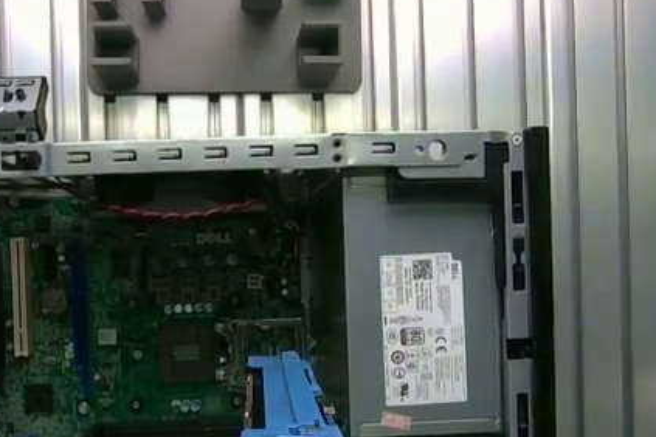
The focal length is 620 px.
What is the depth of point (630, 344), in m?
0.48
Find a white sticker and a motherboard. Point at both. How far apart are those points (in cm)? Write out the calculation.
White sticker: at (422, 282), depth ~ 31.4 cm
Motherboard: at (118, 321), depth ~ 44.9 cm
Offset across the image ~ 18.8 cm
Depth offset = 44.9 - 31.4 = 13.5 cm
Distance = sqrt(offset across the image**2 + depth offset**2) = sqrt(18.8**2 + 13.5**2) = 23.1 cm
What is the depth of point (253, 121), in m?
0.47
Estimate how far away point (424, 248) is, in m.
0.31
